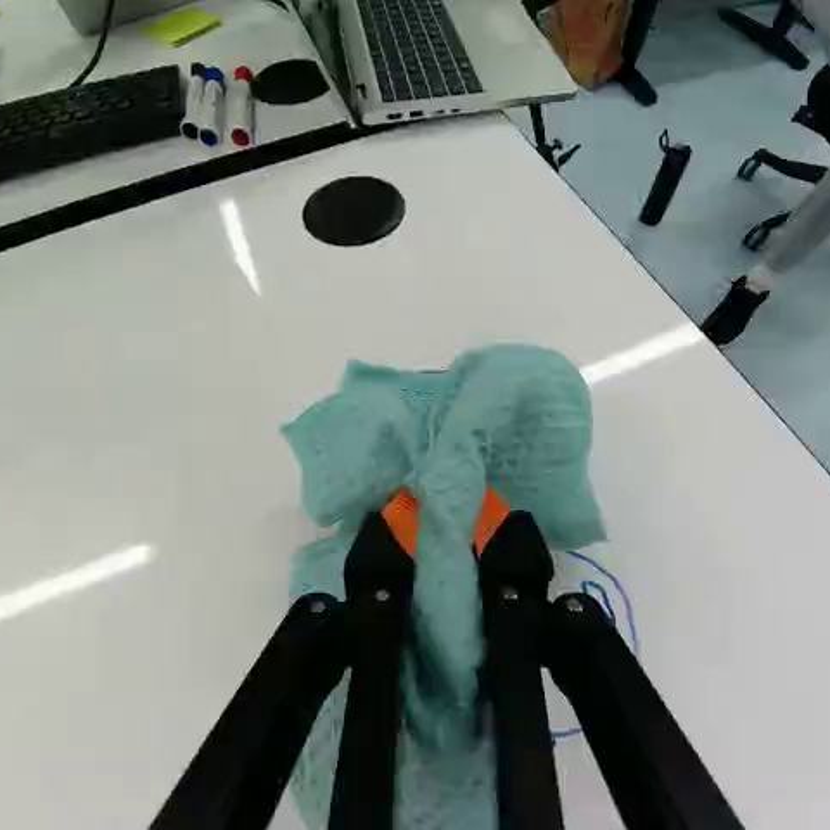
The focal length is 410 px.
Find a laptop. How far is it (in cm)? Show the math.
Pixel: (414, 59)
Edge pixels: (329, 62), (561, 62)
Span in pixels = 561 - 329 = 232 px
True span: about 24.6 cm
Distance from the camera = focal length * true span / span in pixels = 410 * 24.6 / 232 = 43.5 cm
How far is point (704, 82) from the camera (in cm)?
189.5
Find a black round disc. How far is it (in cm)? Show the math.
Pixel: (351, 211)
Edge pixels: (303, 211), (403, 211)
Span in pixels = 403 - 303 = 100 px
True span: about 8.9 cm
Distance from the camera = focal length * true span / span in pixels = 410 * 8.9 / 100 = 36.5 cm
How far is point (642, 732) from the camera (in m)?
0.090
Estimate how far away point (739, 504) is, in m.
0.250
